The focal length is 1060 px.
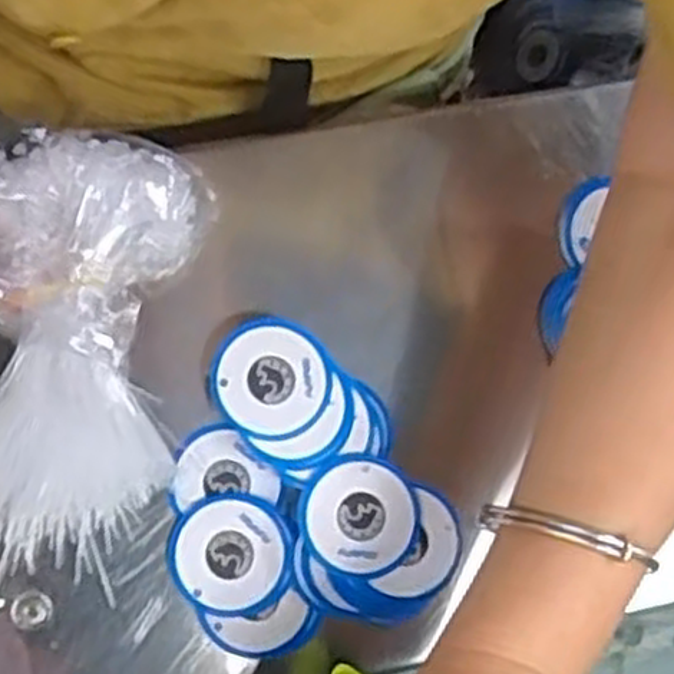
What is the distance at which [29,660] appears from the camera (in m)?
0.42

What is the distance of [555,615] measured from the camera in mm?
355

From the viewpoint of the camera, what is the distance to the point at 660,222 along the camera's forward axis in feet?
1.26

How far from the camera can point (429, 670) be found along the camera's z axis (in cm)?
35.7

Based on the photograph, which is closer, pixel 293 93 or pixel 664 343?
pixel 664 343

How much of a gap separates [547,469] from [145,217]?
0.604ft

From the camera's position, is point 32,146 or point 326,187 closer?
point 32,146

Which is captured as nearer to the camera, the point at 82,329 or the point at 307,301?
the point at 82,329

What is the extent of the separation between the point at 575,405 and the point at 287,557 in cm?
13.6

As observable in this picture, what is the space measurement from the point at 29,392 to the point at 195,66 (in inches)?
6.81

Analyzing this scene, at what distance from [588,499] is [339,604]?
0.402 ft

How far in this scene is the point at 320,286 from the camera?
24.99 inches

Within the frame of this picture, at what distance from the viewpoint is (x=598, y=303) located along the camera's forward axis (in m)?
0.40

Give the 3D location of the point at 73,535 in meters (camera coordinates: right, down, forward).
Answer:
(-0.104, 0.079, 0.410)

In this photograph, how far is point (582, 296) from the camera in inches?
16.12

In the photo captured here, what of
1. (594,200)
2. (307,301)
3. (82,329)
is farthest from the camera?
(307,301)

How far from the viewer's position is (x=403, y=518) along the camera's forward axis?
43.7 cm

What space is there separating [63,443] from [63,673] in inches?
3.83

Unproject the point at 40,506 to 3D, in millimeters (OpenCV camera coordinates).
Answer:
(-114, 65, 398)

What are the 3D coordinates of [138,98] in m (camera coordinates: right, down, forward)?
(-0.092, -0.110, 0.487)

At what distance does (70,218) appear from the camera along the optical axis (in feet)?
1.34

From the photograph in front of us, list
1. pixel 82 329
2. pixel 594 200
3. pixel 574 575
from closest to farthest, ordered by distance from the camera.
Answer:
pixel 574 575
pixel 82 329
pixel 594 200

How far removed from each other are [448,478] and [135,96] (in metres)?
0.23
